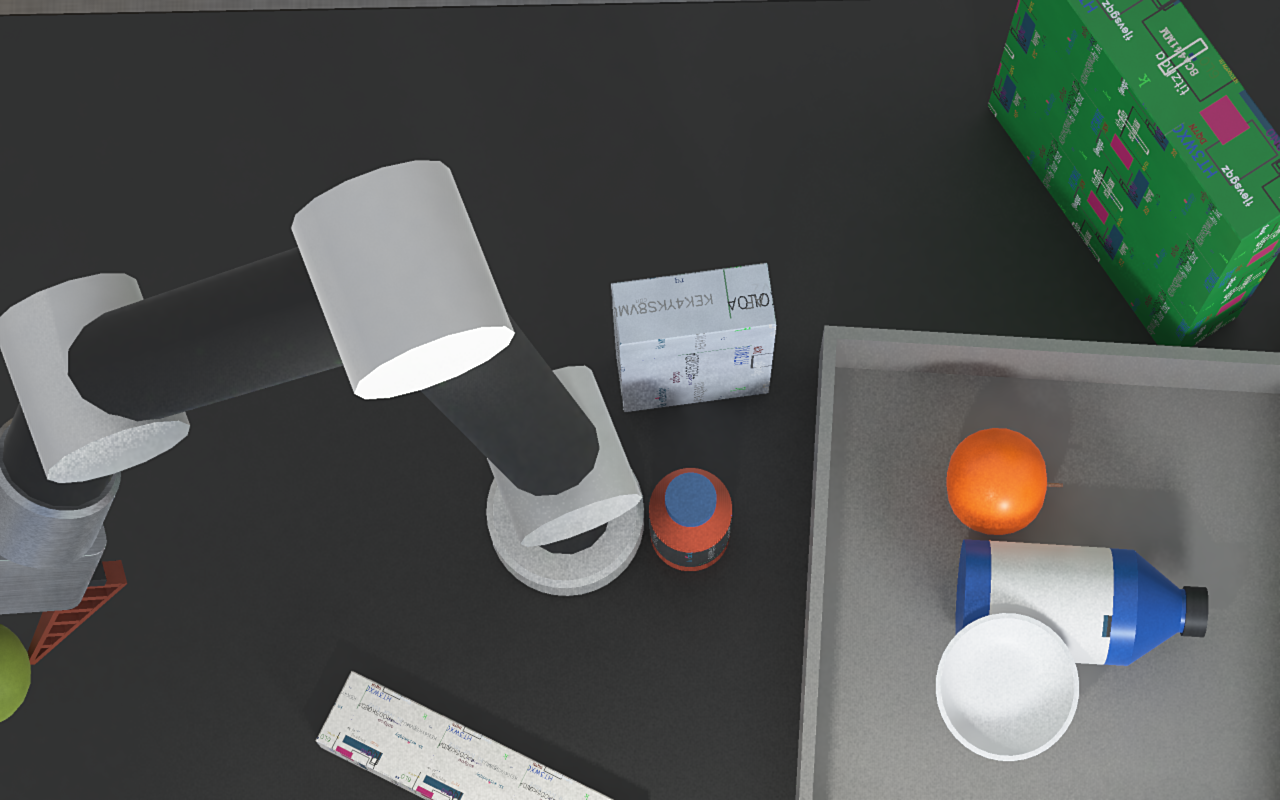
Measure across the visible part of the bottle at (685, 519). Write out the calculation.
Physical size: about 4.8 cm
Opposite edges: (649, 519), (731, 519)
Size in the image = 731 - 649 = 82 px
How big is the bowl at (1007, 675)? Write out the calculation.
Physical size: about 8.6 cm
Opposite edges: (1007, 613), (1007, 760)
Size in the image = 760 - 613 = 147 px
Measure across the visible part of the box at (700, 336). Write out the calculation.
Physical size: about 9.2 cm
Opposite edges: (616, 348), (775, 326)
Size in the image = sqrt((775 - 616)^2 + (348 - 326)^2) = 161 px
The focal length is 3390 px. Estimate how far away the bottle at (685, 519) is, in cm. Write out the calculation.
Distance = focal length * physical size / size in the image = 3390 * 4.8 / 82 = 198.4 cm
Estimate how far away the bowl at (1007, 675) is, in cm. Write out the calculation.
Distance = focal length * physical size / size in the image = 3390 * 8.6 / 147 = 198.3 cm
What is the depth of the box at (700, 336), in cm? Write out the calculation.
Distance = focal length * physical size / size in the image = 3390 * 9.2 / 161 = 193.7 cm
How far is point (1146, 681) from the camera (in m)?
2.05
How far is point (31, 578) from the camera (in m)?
1.73
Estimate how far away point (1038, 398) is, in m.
2.09
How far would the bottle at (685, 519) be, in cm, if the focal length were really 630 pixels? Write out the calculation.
Distance = focal length * physical size / size in the image = 630 * 4.8 / 82 = 36.9 cm
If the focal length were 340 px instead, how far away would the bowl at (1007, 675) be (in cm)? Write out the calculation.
Distance = focal length * physical size / size in the image = 340 * 8.6 / 147 = 19.9 cm
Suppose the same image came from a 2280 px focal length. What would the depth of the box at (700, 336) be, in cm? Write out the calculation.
Distance = focal length * physical size / size in the image = 2280 * 9.2 / 161 = 130.3 cm
